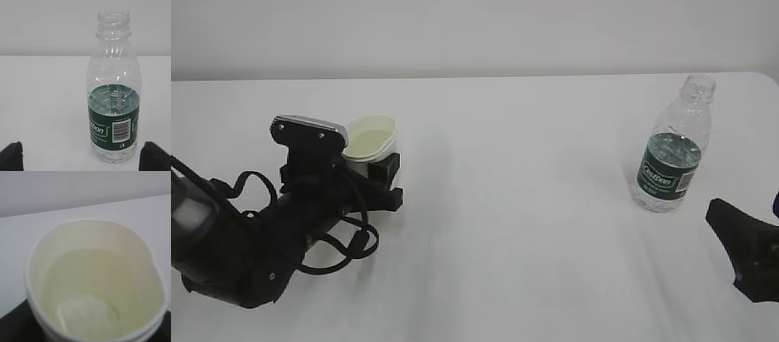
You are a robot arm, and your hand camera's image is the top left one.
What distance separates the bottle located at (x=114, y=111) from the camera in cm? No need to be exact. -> The bottle located at (x=114, y=111) sits about 23 cm away.
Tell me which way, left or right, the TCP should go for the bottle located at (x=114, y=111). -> Easy: right.
